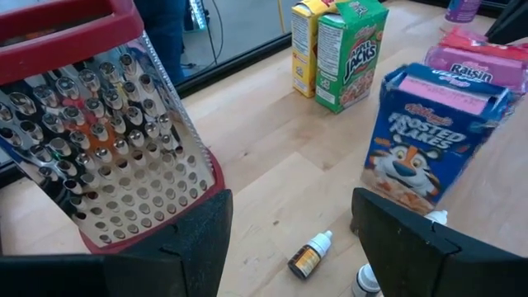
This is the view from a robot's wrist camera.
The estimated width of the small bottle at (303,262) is 17 mm.
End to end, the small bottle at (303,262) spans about 48 mm.
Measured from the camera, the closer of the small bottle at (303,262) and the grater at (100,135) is the grater.
